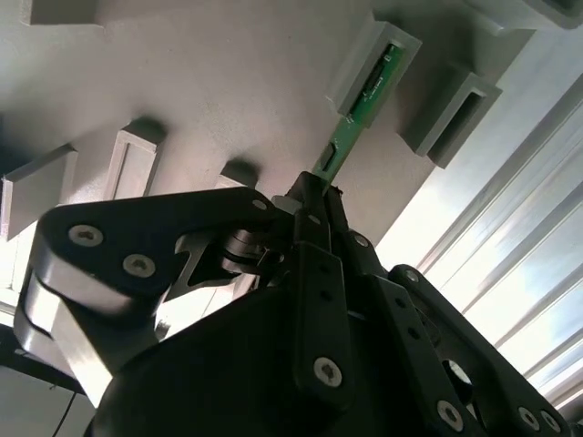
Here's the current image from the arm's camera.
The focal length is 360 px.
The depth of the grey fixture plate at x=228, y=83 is 16 cm.
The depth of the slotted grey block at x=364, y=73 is 13 cm.
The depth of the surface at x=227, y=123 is 16 cm.
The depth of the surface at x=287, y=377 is 6 cm.
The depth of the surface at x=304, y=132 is 17 cm.
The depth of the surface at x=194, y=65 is 15 cm.
